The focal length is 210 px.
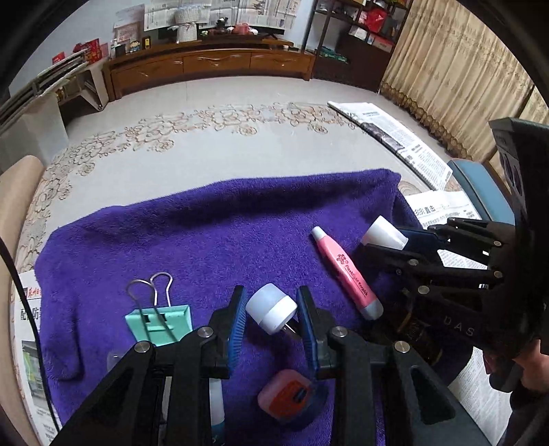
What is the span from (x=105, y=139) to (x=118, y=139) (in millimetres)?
31

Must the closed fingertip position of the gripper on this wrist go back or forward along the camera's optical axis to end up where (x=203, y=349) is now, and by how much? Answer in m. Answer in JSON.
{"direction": "back", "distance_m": 0.060}

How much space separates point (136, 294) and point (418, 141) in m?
0.56

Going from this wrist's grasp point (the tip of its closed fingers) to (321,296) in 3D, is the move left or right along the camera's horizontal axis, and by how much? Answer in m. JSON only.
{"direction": "right", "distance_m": 0.038}

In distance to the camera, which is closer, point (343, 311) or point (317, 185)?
point (343, 311)

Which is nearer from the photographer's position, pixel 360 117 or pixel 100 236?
pixel 100 236

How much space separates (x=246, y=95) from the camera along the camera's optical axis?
120.2 centimetres

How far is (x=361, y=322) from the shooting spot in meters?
0.14

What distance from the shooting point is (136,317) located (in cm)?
10.2

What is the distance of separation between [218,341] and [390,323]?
133mm

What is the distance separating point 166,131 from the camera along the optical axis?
23.4 centimetres

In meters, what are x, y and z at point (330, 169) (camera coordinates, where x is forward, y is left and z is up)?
(0.234, -0.071, 0.082)

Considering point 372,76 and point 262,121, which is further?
point 372,76

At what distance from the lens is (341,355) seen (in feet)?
0.22

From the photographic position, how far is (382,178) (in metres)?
0.18

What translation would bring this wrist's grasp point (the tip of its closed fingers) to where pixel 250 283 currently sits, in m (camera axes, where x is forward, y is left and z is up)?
(0.016, 0.014, 0.004)

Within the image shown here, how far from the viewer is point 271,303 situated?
10.6cm

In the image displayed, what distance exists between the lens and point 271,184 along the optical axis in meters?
0.16

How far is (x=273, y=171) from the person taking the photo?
0.709ft

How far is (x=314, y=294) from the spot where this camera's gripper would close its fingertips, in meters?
0.04

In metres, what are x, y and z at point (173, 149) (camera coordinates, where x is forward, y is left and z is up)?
(0.216, 0.116, 0.107)

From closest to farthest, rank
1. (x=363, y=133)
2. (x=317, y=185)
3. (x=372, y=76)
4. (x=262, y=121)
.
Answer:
(x=317, y=185)
(x=262, y=121)
(x=363, y=133)
(x=372, y=76)

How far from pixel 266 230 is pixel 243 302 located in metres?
0.07

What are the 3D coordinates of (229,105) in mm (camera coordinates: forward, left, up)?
(286, 68, 216)

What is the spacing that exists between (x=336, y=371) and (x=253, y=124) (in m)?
0.29

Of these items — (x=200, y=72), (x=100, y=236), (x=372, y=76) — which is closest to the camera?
(x=100, y=236)

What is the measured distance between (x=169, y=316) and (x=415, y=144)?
503 mm
